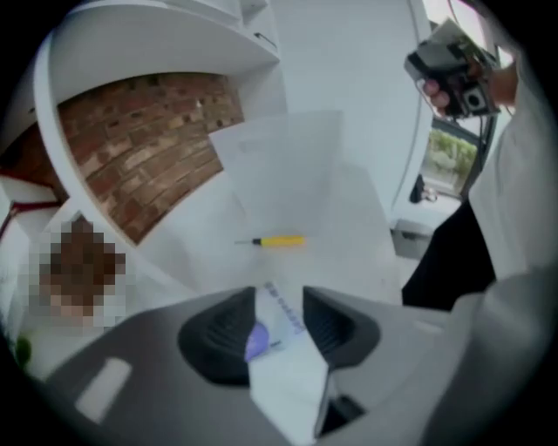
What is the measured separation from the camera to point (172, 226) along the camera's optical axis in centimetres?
32.9

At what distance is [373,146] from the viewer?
66.9 cm

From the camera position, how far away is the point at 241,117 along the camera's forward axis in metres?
0.618

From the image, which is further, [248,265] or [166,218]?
[166,218]

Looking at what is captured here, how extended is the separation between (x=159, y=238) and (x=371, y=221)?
0.582 meters

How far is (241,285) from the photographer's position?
23.6 cm

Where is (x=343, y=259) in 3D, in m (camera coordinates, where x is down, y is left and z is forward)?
(0.069, -0.129, 0.243)

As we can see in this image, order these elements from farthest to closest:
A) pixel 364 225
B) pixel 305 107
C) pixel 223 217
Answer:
pixel 305 107 > pixel 223 217 > pixel 364 225

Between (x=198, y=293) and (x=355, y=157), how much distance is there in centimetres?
105.4

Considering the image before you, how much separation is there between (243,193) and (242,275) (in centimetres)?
18.5

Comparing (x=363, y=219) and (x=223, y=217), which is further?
(x=223, y=217)

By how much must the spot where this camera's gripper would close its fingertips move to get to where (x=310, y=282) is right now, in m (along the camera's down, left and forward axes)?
(0.052, -0.049, 0.113)

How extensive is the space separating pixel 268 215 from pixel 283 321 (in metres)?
0.239

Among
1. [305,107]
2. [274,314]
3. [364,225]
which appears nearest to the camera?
[274,314]

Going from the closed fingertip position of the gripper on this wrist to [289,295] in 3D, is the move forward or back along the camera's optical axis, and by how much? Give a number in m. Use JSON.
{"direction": "forward", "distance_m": 0.101}

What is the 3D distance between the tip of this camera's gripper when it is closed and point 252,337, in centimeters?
11.4

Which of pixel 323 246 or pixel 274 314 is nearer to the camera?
pixel 274 314

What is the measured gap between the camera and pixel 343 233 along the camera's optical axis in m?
0.289

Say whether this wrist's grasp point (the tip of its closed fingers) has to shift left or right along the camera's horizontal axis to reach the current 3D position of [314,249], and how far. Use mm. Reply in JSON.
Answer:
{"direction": "right", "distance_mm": 67}

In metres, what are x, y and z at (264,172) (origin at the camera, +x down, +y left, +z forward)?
(-0.100, 0.028, 0.237)

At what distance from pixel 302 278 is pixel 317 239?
9.6cm

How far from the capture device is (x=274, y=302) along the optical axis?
0.177 metres

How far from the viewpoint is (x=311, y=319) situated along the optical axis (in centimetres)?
9.3

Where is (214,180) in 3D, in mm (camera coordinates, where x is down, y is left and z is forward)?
(-175, 259, 477)

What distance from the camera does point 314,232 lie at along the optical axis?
30.4 centimetres

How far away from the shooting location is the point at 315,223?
324 millimetres

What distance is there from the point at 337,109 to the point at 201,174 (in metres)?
0.834
